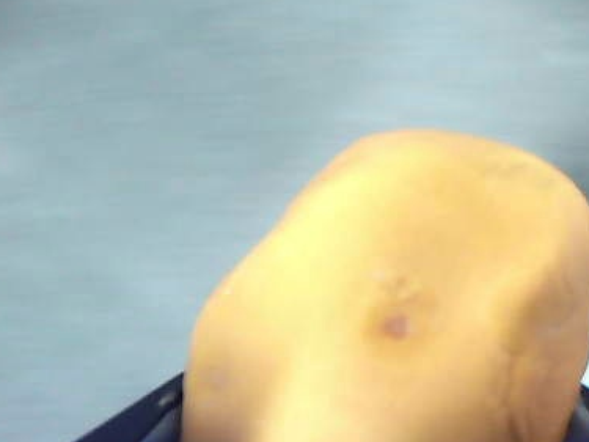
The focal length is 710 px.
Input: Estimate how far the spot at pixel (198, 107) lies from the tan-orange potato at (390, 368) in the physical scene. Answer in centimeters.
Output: 25 centimeters
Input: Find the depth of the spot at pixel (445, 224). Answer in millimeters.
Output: 97 millimeters
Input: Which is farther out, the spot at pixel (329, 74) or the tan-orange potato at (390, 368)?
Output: the spot at pixel (329, 74)
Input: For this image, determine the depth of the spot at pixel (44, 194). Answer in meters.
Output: 0.32 meters
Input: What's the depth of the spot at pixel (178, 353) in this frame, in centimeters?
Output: 29 centimeters
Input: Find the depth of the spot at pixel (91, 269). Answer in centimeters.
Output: 30 centimeters
